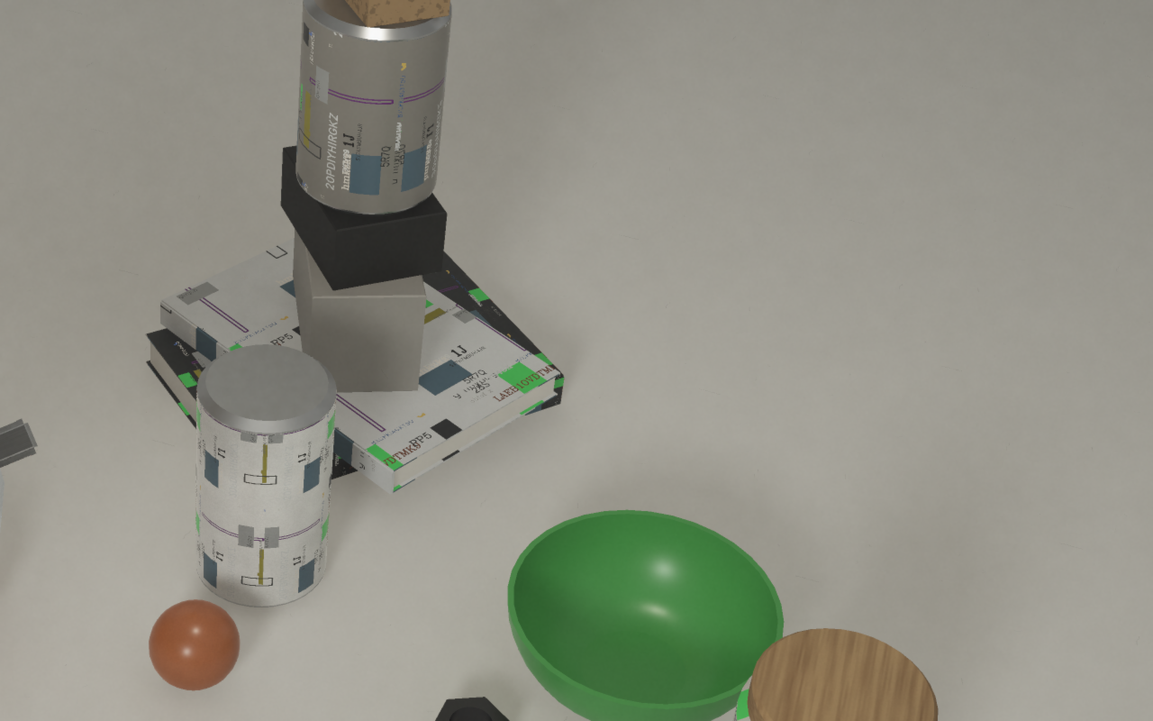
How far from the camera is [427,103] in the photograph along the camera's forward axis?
41.00 inches

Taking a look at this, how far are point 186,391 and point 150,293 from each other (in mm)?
111

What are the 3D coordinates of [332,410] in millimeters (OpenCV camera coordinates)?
(-116, 24, 987)

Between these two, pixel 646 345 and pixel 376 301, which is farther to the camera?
pixel 646 345

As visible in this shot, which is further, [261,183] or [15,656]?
[261,183]

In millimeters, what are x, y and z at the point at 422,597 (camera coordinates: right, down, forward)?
(-78, 121, 1058)

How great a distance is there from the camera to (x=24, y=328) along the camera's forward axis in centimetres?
119.0

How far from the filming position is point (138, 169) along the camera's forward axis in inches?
52.39

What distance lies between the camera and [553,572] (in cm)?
104.3

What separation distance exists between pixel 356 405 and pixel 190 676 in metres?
0.201

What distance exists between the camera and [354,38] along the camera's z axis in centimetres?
100.4

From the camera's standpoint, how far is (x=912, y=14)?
1627mm

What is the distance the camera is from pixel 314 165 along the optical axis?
1.059 m

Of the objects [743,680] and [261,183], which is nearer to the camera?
[743,680]

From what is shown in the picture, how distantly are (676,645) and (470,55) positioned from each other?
1.944 ft

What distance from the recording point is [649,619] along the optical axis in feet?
3.468

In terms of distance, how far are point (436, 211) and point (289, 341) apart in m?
0.128
